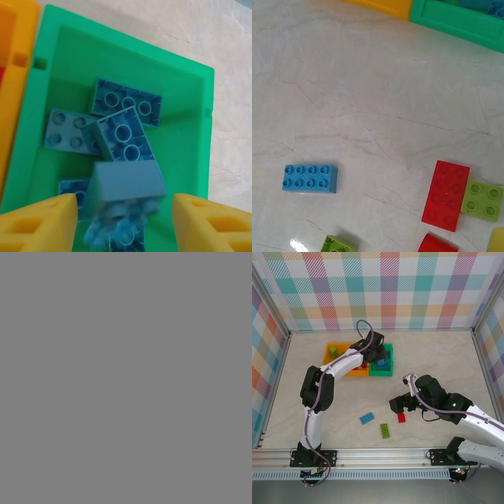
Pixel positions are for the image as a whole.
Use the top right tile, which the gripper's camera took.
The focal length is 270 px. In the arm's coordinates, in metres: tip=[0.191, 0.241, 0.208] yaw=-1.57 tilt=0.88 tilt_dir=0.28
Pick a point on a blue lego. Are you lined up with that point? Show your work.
Blue lego: pixel (310, 178)
Going straight down, the gripper lands at: (417, 245)
Gap right in the image: about -0.114 m
Gap up in the image: about 0.075 m
Image right, in the arm's axes = (cos(yaw), sin(yaw)) = (cos(-1.57), sin(-1.57)) = (0.001, -1.000)
Image up, in the arm's axes = (-sin(yaw), cos(yaw)) = (1.000, 0.001)
Move = gap right * image right + gap up * image up = -0.114 * (0.001, -1.000) + 0.075 * (1.000, 0.001) = (0.075, 0.114) m
Target = tip + move = (0.191, 0.241) + (0.075, 0.114) = (0.266, 0.355) m
Distance to move = sqrt(0.075^2 + 0.114^2) = 0.136 m
Lined up (within 0.02 m)? 0.136 >= 0.02, so no
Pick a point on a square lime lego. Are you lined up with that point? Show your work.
Square lime lego: pixel (483, 200)
Going straight down, the gripper lands at: (417, 245)
Gap right in the image: about 0.066 m
Gap up in the image: about 0.037 m
Image right, in the arm's axes = (cos(yaw), sin(yaw)) = (cos(-1.57), sin(-1.57)) = (0.001, -1.000)
Image up, in the arm's axes = (-sin(yaw), cos(yaw)) = (1.000, 0.001)
Move = gap right * image right + gap up * image up = 0.066 * (0.001, -1.000) + 0.037 * (1.000, 0.001) = (0.037, -0.066) m
Target = tip + move = (0.191, 0.241) + (0.037, -0.066) = (0.228, 0.175) m
Distance to move = sqrt(0.037^2 + (-0.066)^2) = 0.076 m
Lined up (within 0.02 m)? 0.076 >= 0.02, so no
